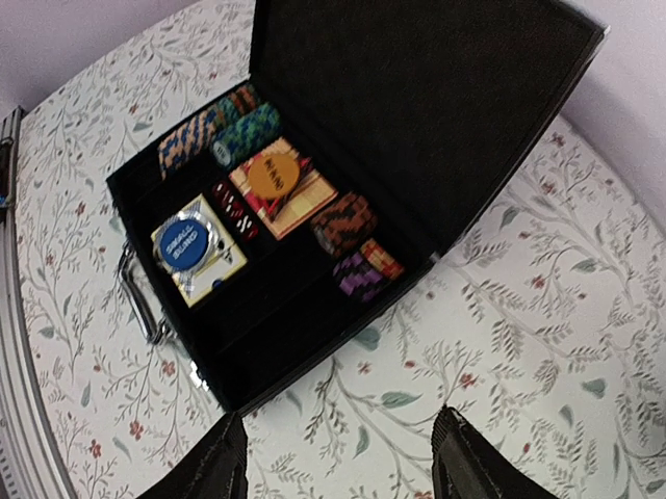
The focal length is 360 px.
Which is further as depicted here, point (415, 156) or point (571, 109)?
point (571, 109)

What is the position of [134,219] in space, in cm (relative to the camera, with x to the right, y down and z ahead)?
(-20.1, -2.8, 31.7)

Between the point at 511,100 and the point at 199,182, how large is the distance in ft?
1.000

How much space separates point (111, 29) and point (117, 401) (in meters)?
0.658

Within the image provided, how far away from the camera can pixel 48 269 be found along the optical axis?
342mm

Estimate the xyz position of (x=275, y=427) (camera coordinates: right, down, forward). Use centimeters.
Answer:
(-4.9, 14.9, 26.5)

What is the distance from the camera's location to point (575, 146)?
1.116 feet

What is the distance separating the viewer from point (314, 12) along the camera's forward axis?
261 mm

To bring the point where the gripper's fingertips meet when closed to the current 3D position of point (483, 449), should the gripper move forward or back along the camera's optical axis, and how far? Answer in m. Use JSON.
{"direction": "back", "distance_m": 0.027}

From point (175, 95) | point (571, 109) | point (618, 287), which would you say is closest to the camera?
point (618, 287)

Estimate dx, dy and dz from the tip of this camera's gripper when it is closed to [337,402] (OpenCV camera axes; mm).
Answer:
(1, 74, 176)

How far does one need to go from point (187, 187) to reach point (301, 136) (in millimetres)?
136

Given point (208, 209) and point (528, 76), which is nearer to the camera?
point (528, 76)

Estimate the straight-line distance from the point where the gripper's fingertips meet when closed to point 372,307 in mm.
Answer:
177

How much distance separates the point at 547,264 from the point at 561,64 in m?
0.208

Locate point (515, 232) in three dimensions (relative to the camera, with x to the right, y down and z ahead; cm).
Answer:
(17.3, -1.4, 30.9)

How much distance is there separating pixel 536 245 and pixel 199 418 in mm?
348

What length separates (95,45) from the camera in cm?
50.8

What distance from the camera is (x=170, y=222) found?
304mm

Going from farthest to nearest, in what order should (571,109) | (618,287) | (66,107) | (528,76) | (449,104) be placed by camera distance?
(66,107), (571,109), (618,287), (449,104), (528,76)

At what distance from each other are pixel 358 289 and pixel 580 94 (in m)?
0.362

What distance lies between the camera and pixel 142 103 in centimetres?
42.8

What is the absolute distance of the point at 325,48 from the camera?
0.275m

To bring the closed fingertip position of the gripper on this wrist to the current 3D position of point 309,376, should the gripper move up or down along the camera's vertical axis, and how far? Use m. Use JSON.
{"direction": "down", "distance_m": 0.055}

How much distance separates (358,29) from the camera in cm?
23.7

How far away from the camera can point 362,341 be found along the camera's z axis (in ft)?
0.942

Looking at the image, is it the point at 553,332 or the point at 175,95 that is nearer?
the point at 553,332
